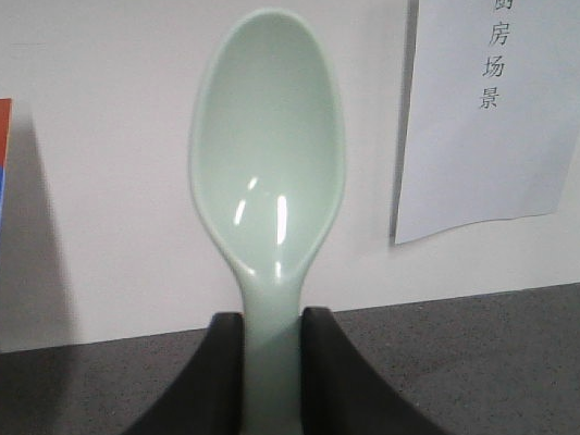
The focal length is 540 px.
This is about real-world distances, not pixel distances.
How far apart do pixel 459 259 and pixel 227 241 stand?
614 mm

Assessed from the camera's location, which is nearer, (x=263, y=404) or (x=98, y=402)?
(x=263, y=404)

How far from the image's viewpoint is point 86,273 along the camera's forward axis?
0.640 metres

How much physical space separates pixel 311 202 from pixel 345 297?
0.595 metres

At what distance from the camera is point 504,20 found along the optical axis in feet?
1.733

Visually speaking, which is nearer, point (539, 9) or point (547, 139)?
point (539, 9)

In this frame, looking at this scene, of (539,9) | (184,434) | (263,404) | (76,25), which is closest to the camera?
(184,434)

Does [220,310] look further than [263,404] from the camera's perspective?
Yes

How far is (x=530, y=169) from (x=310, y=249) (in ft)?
1.883

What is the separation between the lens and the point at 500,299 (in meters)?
0.709

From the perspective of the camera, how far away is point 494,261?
69.5cm

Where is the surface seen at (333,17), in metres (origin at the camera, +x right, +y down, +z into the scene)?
(0.041, -0.189, 0.514)

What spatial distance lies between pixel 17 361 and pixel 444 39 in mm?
628

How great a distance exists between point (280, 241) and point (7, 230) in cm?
57.2

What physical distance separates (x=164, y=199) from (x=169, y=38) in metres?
0.178

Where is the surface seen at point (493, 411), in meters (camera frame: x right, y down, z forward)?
(0.207, 0.199, 0.568)

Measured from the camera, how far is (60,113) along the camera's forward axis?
21.05 inches

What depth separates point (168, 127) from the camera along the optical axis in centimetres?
55.5

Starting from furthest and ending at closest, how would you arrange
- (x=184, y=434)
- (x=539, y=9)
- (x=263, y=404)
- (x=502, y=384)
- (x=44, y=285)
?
1. (x=44, y=285)
2. (x=502, y=384)
3. (x=539, y=9)
4. (x=263, y=404)
5. (x=184, y=434)

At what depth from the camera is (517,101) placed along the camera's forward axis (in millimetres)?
576

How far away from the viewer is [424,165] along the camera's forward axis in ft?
1.925

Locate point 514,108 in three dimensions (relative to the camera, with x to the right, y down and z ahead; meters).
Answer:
(0.235, -0.115, 0.579)

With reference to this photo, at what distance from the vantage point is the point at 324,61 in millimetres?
116
